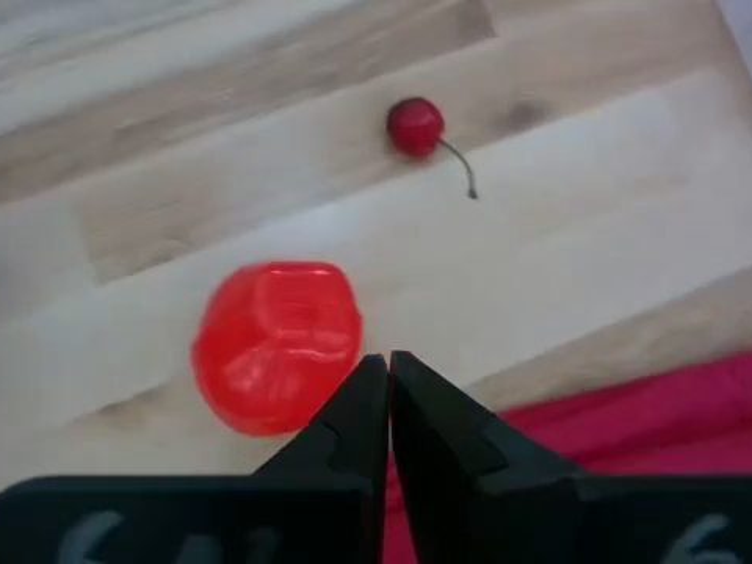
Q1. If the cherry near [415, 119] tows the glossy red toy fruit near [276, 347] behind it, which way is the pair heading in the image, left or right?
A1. Right.

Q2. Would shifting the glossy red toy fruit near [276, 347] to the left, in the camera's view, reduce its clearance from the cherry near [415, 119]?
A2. No.

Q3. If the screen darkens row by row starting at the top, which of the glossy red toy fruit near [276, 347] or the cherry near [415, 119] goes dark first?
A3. The cherry.

